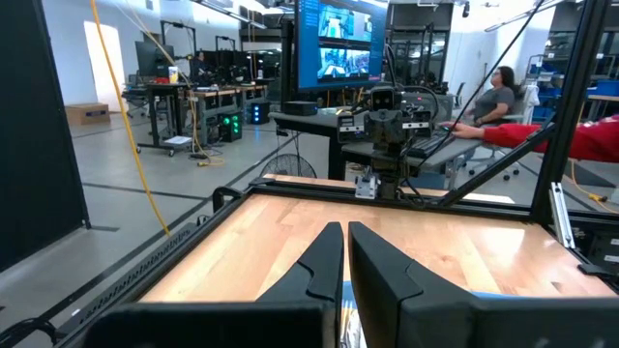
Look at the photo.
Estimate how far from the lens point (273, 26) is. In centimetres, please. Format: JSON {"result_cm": 514}
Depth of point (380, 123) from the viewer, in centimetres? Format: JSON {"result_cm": 58}
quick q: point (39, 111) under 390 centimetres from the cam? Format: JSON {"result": true}
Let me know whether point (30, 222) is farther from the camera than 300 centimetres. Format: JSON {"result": false}
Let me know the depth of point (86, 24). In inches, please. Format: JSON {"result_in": 198}
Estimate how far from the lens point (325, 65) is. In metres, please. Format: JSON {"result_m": 1.28}
